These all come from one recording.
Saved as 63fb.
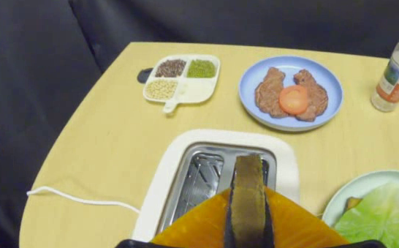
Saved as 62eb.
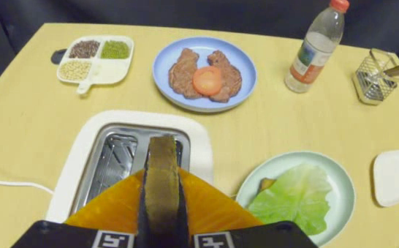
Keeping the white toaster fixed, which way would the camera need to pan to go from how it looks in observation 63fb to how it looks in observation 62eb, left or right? right
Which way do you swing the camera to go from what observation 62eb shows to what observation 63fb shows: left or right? left
